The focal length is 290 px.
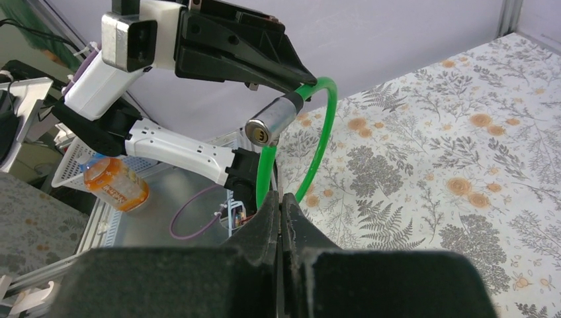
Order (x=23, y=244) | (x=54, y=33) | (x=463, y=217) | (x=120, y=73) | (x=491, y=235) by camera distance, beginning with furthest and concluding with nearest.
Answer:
1. (x=23, y=244)
2. (x=54, y=33)
3. (x=463, y=217)
4. (x=491, y=235)
5. (x=120, y=73)

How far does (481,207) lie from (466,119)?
0.731 feet

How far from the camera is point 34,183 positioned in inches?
93.13

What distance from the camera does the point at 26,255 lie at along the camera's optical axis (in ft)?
5.787

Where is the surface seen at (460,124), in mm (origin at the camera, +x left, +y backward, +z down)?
(-389, -621, -83)

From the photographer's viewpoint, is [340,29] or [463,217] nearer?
[463,217]

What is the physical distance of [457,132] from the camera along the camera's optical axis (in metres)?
0.612

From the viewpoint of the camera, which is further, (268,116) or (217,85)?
(217,85)

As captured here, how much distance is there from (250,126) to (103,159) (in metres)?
0.702

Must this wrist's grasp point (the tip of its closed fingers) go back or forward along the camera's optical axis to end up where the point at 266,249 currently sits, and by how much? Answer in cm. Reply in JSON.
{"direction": "back", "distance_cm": 7.4}

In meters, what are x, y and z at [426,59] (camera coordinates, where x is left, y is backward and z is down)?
(-0.419, -0.831, -0.299)

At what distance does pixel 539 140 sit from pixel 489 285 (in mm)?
311

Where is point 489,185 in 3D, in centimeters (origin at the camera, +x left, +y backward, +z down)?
(-37.6, -51.7, 4.2)

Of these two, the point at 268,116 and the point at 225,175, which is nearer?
the point at 268,116

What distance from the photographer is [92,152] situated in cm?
101.4

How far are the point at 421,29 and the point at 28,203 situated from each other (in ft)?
8.057

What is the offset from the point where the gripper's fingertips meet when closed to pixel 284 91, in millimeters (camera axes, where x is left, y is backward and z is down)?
(-2, -110, -83)

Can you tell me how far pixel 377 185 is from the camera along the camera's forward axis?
0.594 m

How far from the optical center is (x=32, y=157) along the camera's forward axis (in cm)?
239.1

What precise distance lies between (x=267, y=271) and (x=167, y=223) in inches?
29.90

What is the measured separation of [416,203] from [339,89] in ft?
1.442

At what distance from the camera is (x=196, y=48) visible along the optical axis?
0.255 metres

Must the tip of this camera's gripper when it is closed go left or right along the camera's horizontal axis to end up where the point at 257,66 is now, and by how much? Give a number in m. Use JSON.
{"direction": "left", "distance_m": 0.022}

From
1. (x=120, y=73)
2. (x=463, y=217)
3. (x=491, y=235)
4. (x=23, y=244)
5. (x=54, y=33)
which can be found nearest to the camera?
(x=120, y=73)

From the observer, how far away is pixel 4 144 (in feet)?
1.549

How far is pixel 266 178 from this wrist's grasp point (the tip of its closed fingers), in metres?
0.098

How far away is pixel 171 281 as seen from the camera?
0.032m
